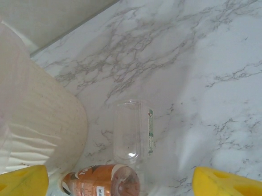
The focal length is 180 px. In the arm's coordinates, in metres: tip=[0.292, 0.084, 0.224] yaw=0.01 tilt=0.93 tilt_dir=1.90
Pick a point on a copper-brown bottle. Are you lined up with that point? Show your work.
Copper-brown bottle: at (101, 186)
Going straight down, the gripper lands at: (174, 184)
Gap right in the picture ≈ -0.069 m
Gap up in the picture ≈ -0.004 m
Picture right, in the arm's axes = (cos(yaw), sin(yaw)) = (cos(0.01), sin(0.01)) = (1.000, 0.010)
Picture up, in the arm's axes = (-sin(yaw), cos(yaw)) = (-0.010, 1.000)
Move = gap right × picture right + gap up × picture up = -0.069 × (1.000, 0.010) + (-0.004) × (-0.010, 1.000) = (-0.069, -0.005) m
Goal = tip + move = (0.292, 0.084) + (-0.069, -0.005) = (0.223, 0.079) m
Length of the move = √((-0.069)² + (-0.005)²) = 0.069 m
Lined up (within 0.02 m)? 0.069 ≥ 0.02, so no
